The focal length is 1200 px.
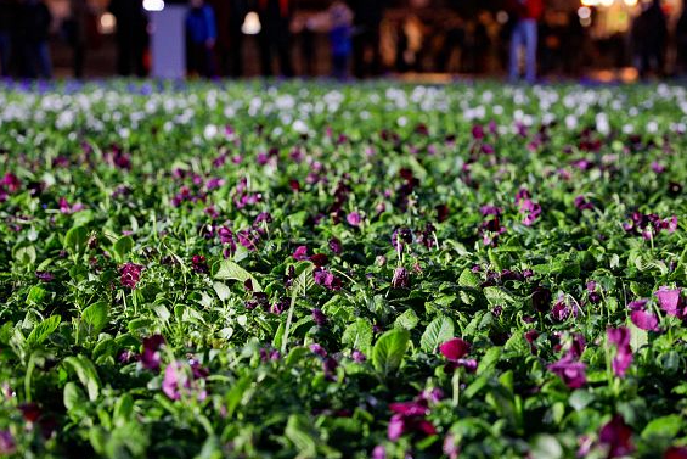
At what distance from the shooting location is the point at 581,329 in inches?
110

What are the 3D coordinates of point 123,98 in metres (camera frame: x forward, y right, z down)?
(12.36, -2.24, -1.34)

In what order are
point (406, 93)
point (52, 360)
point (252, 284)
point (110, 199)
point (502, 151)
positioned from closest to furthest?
point (52, 360)
point (252, 284)
point (110, 199)
point (502, 151)
point (406, 93)

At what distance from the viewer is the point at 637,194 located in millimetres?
5129

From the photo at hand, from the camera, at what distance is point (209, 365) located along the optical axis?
2.54 m

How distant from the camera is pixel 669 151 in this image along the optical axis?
6.91 metres

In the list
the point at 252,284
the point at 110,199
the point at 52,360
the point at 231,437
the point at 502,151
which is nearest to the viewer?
the point at 231,437

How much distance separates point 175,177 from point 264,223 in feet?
6.08

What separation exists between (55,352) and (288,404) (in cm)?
70

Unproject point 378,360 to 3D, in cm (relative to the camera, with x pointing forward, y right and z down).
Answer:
(255, 8, 28)

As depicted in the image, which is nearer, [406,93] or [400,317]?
[400,317]

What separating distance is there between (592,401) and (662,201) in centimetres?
287

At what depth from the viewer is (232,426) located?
2.12 metres

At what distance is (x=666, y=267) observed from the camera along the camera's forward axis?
131 inches

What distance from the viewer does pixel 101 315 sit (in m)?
2.93

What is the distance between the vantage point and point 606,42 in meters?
33.2

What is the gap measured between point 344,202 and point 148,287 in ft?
5.59

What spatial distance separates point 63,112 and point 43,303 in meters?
6.77

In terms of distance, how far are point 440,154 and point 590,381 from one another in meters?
4.53

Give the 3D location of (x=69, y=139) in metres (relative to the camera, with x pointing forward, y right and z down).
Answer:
(7.74, -1.75, -0.57)

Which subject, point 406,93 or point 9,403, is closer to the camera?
point 9,403

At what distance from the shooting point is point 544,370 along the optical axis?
250cm
